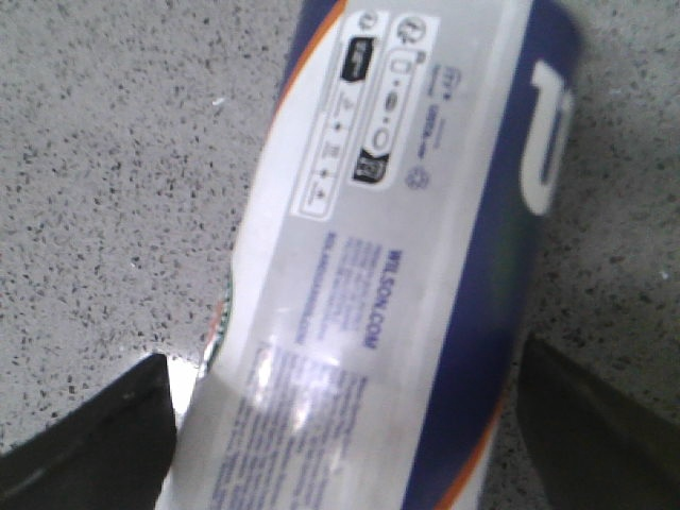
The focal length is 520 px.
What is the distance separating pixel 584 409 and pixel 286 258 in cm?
5.8

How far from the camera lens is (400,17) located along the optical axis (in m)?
0.104

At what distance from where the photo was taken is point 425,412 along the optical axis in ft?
0.310

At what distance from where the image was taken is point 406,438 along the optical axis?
9.4cm

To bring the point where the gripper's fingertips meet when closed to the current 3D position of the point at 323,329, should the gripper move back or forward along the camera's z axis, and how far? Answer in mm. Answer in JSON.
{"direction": "back", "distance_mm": 20}

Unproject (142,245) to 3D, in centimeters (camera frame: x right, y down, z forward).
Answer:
(-7.0, 0.1, 18.8)

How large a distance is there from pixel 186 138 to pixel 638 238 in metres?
0.156

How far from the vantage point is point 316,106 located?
105 millimetres

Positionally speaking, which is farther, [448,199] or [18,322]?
[18,322]

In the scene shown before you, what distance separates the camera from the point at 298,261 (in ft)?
0.328

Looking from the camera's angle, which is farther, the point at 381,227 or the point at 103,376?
the point at 103,376

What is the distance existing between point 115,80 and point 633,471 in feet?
0.659

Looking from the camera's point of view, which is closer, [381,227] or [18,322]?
[381,227]

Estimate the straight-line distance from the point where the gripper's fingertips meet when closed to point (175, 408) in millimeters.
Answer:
87

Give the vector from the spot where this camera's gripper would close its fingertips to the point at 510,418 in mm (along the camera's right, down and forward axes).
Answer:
(51, 22, 46)

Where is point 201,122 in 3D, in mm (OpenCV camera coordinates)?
(-50, -44, 192)

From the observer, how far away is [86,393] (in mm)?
184

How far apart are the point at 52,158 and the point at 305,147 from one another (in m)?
0.139

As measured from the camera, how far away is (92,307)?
7.40 inches

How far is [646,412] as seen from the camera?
0.274 feet

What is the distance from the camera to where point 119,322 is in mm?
186

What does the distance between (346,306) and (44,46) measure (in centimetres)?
18.4

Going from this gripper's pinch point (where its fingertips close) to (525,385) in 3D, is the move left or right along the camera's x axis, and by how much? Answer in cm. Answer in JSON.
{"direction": "right", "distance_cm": 3.7}

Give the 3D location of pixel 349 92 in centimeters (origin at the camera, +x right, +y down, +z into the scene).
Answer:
(0.2, -3.0, 10.3)

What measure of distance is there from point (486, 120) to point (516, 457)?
11.1 centimetres
